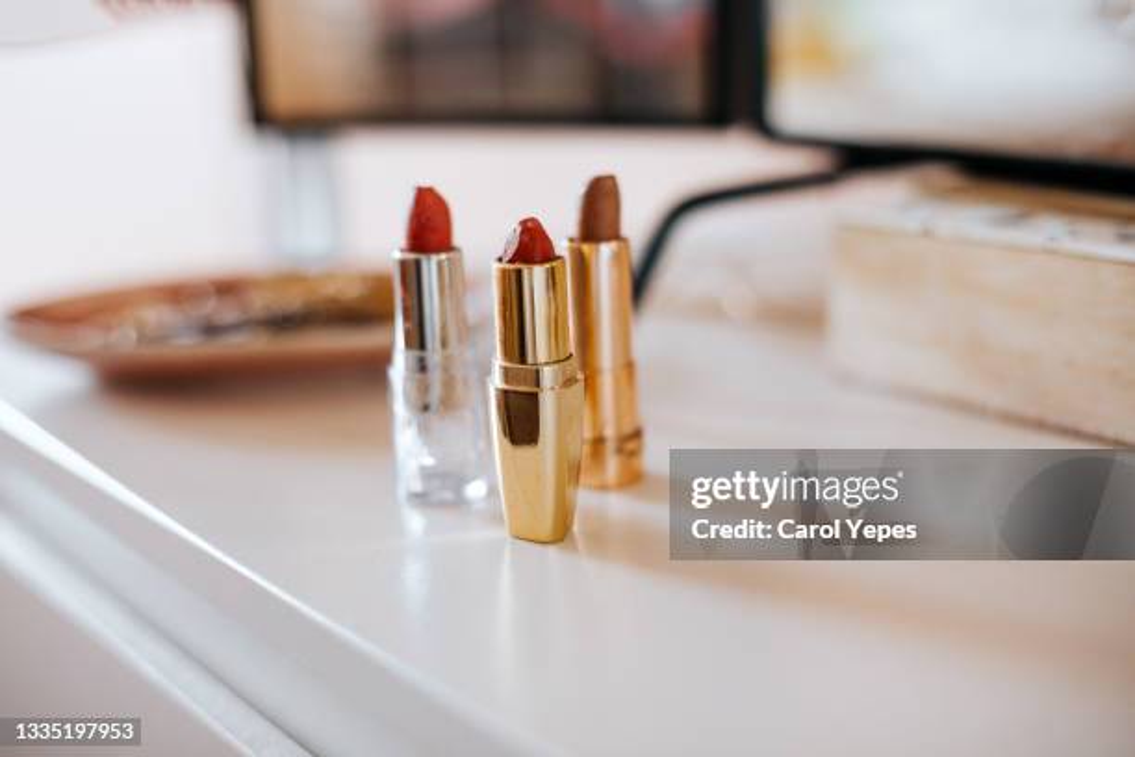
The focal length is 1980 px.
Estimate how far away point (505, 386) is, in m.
0.456
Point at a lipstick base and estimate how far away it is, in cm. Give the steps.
Location: (538, 457)
Opposite edges: (535, 388), (540, 542)
Span in pixels = √((540 − 535)² + (542 − 388)²) = 154 px
True span ≈ 3.6 cm
Distance from the camera = focal length × true span ÷ span in pixels = 1980 × 3.6 ÷ 154 = 46.3 cm
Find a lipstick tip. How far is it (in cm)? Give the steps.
Location: (429, 223)
Opposite edges: (427, 188), (431, 251)
Span in pixels = √((431 − 427)² + (251 − 188)²) = 63 px
True span ≈ 1.5 cm
Distance from the camera = focal length × true span ÷ span in pixels = 1980 × 1.5 ÷ 63 = 47.1 cm
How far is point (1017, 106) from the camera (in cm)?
54.4
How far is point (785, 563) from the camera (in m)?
0.448
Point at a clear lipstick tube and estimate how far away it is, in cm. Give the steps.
Location: (434, 384)
Opposite edges: (425, 253), (444, 503)
Span in pixels = √((444 − 425)² + (503 − 253)²) = 251 px
True span ≈ 6.2 cm
Distance from the camera = focal length × true span ÷ span in pixels = 1980 × 6.2 ÷ 251 = 48.9 cm
